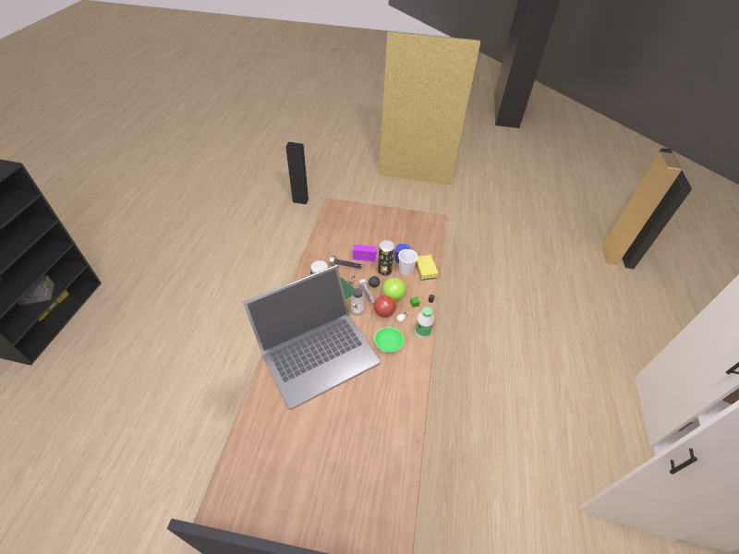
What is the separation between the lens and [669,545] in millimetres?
1559

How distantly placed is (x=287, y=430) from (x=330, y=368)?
0.212 m

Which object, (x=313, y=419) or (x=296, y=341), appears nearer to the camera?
(x=313, y=419)

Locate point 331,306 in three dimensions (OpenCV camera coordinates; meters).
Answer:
(-0.122, 0.093, 1.360)

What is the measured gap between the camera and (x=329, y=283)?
1331 mm

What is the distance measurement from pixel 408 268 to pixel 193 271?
140.9 centimetres

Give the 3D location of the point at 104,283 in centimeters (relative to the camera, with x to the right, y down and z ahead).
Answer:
(-142.3, 3.7, 229.1)

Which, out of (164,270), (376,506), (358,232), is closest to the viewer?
(376,506)

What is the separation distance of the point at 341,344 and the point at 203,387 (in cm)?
92.3

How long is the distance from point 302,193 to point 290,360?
5.428 ft

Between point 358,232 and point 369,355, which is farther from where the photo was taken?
point 358,232

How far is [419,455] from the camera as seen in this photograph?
1.123 m

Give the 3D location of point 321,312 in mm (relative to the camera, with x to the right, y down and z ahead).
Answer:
(-154, 113, 1349)

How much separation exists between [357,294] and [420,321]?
21.6cm

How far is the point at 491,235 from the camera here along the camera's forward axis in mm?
2652

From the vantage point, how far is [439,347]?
2.093m

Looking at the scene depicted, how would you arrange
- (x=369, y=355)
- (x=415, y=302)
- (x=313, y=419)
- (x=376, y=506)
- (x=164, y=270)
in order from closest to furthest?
(x=376, y=506) → (x=313, y=419) → (x=369, y=355) → (x=415, y=302) → (x=164, y=270)

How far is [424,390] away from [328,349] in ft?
1.033

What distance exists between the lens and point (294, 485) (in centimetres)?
106.4

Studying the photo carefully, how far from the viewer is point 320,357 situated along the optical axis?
1295 millimetres

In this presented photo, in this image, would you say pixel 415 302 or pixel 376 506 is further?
pixel 415 302

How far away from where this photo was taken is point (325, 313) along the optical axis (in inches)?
53.48

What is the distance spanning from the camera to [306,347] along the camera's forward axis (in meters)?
1.318
